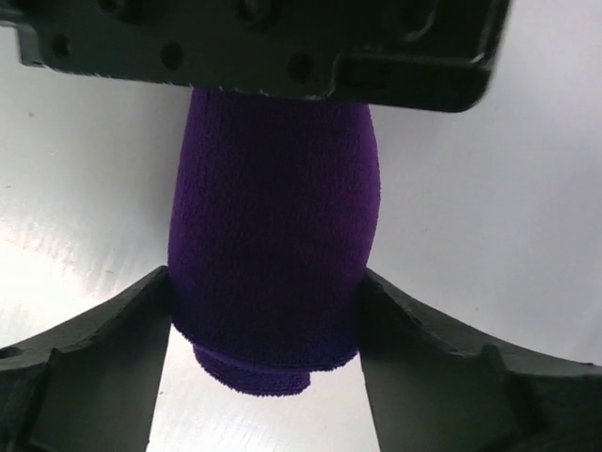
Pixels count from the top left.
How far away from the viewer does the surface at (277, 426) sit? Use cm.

21cm

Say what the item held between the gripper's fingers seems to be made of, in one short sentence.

It seems to be made of soft fabric.

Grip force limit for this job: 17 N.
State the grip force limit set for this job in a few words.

17 N

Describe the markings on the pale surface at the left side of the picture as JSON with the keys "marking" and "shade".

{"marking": "small scattered specks", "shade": "darker than the surface"}

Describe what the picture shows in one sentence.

A gripper with two dark fingers holds a rolled or folded dark purple cloth over a pale, speckled surface.

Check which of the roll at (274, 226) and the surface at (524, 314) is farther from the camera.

the surface at (524, 314)

